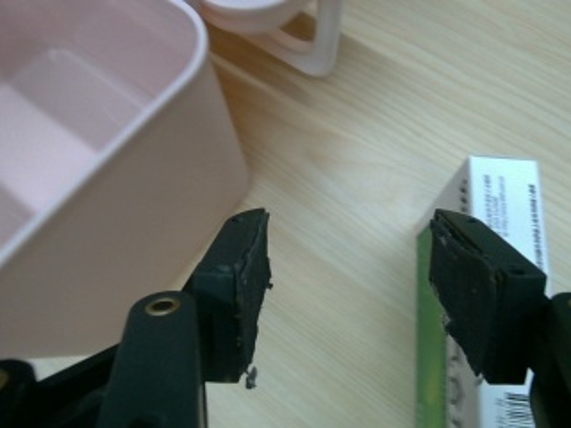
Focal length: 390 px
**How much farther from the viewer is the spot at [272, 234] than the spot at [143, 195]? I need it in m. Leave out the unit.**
0.090

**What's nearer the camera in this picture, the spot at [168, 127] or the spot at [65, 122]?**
spot at [168, 127]

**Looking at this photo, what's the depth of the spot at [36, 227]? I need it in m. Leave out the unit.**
0.124

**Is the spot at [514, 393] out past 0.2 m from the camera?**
no

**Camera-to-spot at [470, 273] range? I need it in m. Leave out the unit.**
0.078

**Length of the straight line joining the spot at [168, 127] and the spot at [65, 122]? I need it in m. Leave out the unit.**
0.191

